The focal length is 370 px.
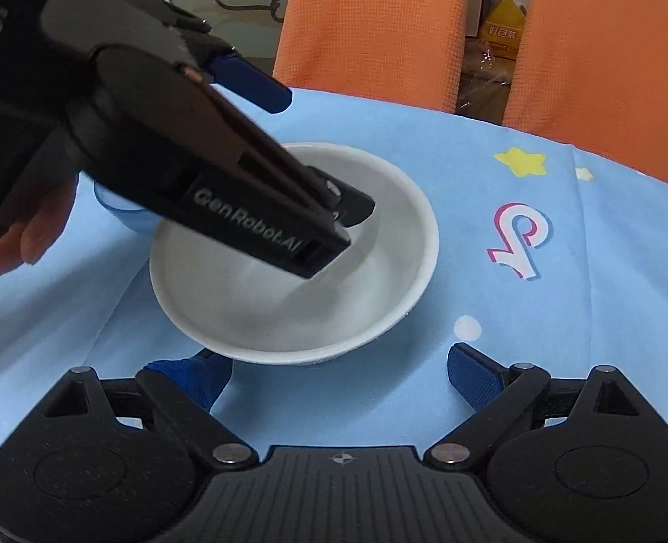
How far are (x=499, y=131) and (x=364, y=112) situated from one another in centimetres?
10.8

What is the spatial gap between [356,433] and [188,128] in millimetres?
126

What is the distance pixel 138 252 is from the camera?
207 millimetres

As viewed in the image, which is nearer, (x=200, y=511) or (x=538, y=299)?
(x=200, y=511)

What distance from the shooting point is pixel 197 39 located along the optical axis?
0.447ft

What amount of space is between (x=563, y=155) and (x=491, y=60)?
70.1 cm

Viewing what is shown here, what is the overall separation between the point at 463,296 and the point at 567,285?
2.47 inches

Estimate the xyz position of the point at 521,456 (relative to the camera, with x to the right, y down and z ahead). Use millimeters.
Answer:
(32, 32, 52)

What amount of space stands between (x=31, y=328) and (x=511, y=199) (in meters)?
0.316

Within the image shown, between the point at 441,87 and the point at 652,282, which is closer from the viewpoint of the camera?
the point at 652,282

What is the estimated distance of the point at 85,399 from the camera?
7.4cm

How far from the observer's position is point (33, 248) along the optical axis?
4.05 inches

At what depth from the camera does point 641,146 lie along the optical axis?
1.665ft

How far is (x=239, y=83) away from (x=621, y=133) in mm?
703

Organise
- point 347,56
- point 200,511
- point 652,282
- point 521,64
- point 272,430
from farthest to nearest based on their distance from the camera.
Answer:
point 347,56 → point 521,64 → point 652,282 → point 272,430 → point 200,511

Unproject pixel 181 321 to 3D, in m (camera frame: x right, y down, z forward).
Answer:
(-0.052, 0.017, 0.118)

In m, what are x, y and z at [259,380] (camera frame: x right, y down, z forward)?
(-0.033, 0.048, 0.159)

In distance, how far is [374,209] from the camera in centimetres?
17.2

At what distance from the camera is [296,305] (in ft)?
0.534

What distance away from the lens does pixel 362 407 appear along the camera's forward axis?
150 mm

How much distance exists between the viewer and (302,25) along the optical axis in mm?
631

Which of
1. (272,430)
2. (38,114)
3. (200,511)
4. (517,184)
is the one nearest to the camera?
(200,511)
